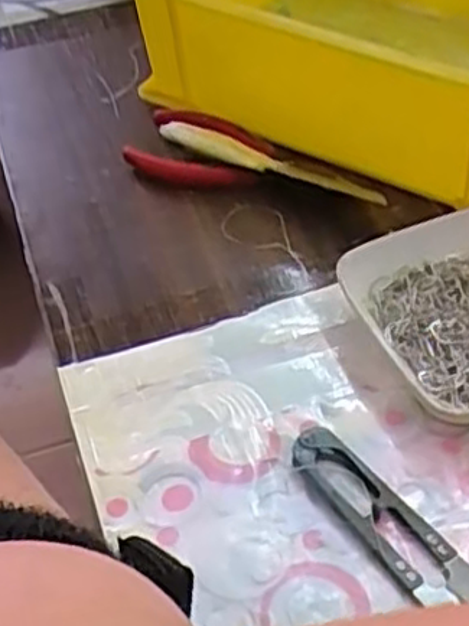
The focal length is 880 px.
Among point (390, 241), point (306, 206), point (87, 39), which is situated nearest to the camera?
point (390, 241)

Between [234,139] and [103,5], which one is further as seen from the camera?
[103,5]

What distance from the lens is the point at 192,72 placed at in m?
0.449

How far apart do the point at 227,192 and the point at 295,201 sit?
0.034 metres

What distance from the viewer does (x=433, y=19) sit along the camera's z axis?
535 mm

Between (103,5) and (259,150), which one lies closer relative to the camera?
(259,150)

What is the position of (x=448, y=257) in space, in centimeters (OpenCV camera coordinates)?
(9.2, -2.4, 37.9)

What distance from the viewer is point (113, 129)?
488mm

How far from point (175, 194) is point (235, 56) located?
0.073 metres

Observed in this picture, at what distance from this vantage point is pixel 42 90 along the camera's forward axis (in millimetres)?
527

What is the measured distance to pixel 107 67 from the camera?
0.511 metres

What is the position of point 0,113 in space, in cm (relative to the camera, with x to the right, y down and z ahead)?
(-13.0, -11.1, 50.5)

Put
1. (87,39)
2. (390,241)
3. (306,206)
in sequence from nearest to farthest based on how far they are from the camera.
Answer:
(390,241)
(306,206)
(87,39)

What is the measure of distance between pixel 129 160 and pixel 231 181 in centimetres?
6.1

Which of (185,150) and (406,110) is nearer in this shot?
(406,110)

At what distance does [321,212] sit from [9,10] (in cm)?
29.2

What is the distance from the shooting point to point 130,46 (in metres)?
0.538

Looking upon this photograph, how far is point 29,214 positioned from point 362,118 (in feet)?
0.562

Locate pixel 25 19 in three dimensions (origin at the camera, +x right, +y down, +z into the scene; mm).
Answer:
(-136, -190, 592)

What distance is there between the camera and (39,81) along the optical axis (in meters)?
0.535

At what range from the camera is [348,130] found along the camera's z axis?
45.2 centimetres

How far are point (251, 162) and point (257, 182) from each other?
1.0cm

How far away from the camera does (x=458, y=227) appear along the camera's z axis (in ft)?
1.255
